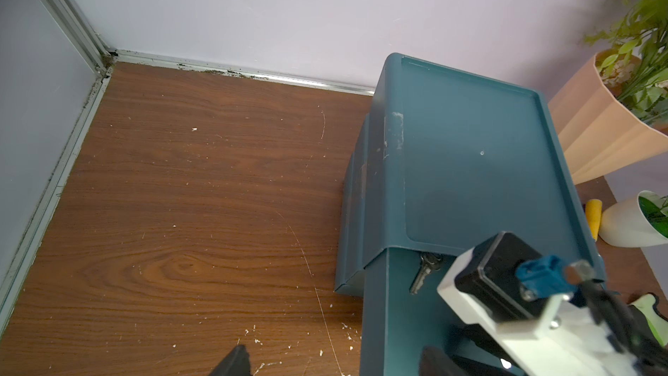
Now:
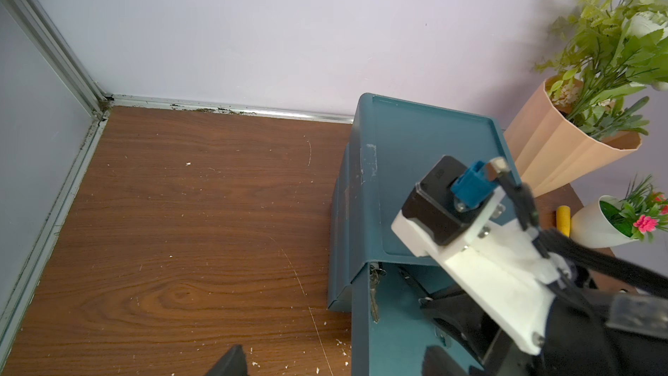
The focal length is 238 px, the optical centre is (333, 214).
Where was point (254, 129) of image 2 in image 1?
[264, 96]
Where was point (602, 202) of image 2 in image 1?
[641, 198]
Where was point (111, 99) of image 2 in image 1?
[115, 54]
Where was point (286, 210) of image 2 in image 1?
[295, 185]
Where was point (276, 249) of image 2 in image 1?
[283, 225]
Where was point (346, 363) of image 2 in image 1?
[351, 348]
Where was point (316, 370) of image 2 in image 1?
[320, 352]
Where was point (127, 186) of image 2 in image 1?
[130, 149]
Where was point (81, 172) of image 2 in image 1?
[83, 132]
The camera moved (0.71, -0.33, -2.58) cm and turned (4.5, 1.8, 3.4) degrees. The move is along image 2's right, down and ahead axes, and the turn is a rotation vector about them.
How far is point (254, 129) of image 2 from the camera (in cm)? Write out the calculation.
Same point in image 1: (264, 96)
Lens distortion: small, but non-square pixels can throw off triangulation
Estimated depth ~ 53.4 cm
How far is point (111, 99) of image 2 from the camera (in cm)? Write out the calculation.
Same point in image 1: (115, 54)
Lens distortion: small, but non-square pixels can throw off triangulation
Estimated depth ~ 50.2 cm
